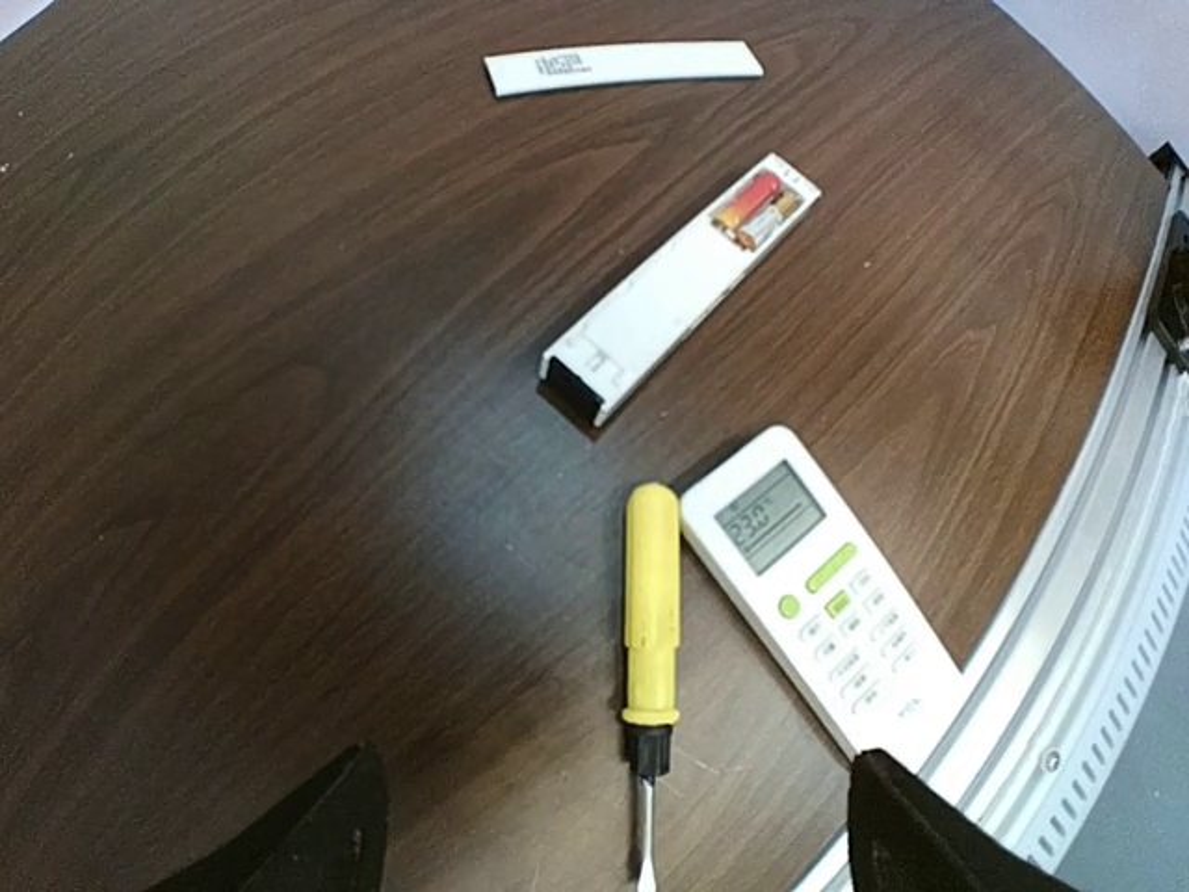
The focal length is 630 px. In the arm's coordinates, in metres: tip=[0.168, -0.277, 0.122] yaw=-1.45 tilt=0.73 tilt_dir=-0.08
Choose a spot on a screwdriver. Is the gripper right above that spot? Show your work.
Screwdriver: pixel (654, 519)
Spot straight below the gripper: (559, 713)
Gap right in the image ~ 0.030 m
Gap up in the image ~ 0.066 m
Image right, in the arm's axes = (cos(yaw), sin(yaw)) = (cos(-1.45), sin(-1.45)) = (0.121, -0.993)
Image up, in the arm's axes = (-sin(yaw), cos(yaw)) = (0.993, 0.121)
Move = gap right * image right + gap up * image up = 0.030 * (0.121, -0.993) + 0.066 * (0.993, 0.121) = (0.069, -0.022) m
New position = tip + move = (0.168, -0.277) + (0.069, -0.022) = (0.237, -0.299) m
Distance to move = sqrt(0.069**2 + (-0.022)**2) = 0.072 m
Lined up (within 0.02 m)? 0.072 >= 0.02, so no
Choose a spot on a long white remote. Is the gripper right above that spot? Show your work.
Long white remote: pixel (770, 524)
Spot straight below the gripper: (559, 713)
Gap right in the image ~ 0.071 m
Gap up in the image ~ 0.065 m
Image right, in the arm's axes = (cos(yaw), sin(yaw)) = (cos(-1.45), sin(-1.45)) = (0.121, -0.993)
Image up, in the arm's axes = (-sin(yaw), cos(yaw)) = (0.993, 0.121)
Move = gap right * image right + gap up * image up = 0.071 * (0.121, -0.993) + 0.065 * (0.993, 0.121) = (0.073, -0.063) m
New position = tip + move = (0.168, -0.277) + (0.073, -0.063) = (0.241, -0.340) m
Distance to move = sqrt(0.073**2 + (-0.063)**2) = 0.096 m
Lined up (within 0.02 m)? 0.096 >= 0.02, so no
